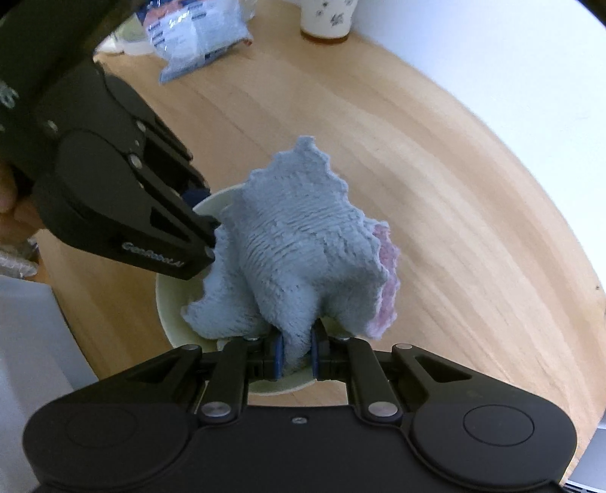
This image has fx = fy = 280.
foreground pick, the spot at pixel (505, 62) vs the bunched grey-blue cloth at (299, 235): bunched grey-blue cloth at (299, 235)
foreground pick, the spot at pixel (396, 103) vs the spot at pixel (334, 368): spot at pixel (334, 368)
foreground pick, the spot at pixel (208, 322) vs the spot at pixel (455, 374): spot at pixel (455, 374)
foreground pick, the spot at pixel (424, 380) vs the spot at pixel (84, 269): spot at pixel (424, 380)
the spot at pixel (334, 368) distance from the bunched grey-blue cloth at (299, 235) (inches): 2
